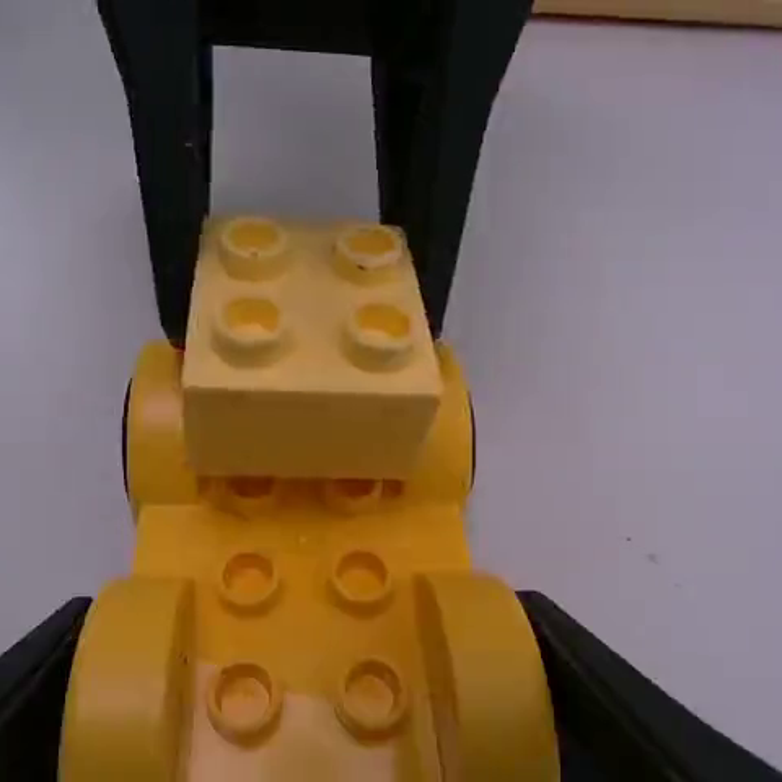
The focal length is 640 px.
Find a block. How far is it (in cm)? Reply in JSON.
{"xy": [310, 375], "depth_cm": 8.1}
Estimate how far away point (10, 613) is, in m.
0.111
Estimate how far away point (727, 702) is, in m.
0.103
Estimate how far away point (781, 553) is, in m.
0.121
